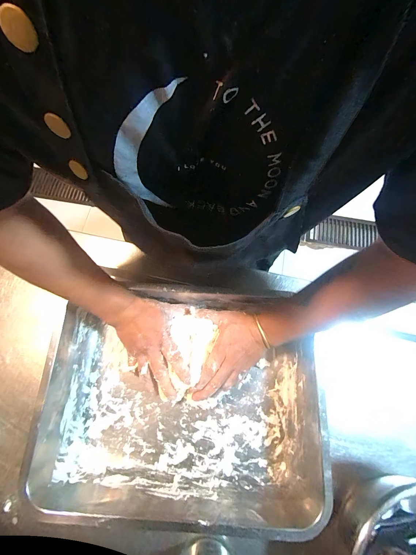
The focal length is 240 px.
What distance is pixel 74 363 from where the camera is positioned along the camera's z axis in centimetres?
44.1

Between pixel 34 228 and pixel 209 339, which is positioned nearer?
pixel 34 228

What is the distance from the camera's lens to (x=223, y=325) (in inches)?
16.48

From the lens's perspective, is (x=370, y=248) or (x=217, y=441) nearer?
(x=370, y=248)

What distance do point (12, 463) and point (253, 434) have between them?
433 millimetres

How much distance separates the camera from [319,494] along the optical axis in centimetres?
34.7

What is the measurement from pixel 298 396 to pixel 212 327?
19.6 cm

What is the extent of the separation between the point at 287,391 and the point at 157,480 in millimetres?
272

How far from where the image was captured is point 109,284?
1.242 ft

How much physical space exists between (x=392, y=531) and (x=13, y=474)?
0.63 metres

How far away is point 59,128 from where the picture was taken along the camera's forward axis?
154 millimetres

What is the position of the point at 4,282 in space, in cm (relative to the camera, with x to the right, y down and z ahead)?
(-43.0, 1.1, 50.7)

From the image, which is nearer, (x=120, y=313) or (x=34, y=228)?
(x=34, y=228)

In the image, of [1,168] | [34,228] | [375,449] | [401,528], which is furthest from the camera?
[375,449]

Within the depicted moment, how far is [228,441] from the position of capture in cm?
43.3

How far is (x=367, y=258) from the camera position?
0.953 feet

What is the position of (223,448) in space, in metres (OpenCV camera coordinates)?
(0.027, 0.305, 0.429)

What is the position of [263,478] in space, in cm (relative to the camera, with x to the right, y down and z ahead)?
(9.6, 34.6, 41.3)

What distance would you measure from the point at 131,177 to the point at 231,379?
34.5 cm

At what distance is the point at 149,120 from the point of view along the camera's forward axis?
14.9 centimetres

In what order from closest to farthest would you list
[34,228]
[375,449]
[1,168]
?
[1,168] < [34,228] < [375,449]

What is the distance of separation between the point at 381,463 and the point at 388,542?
0.10m

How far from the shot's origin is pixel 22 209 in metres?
0.28
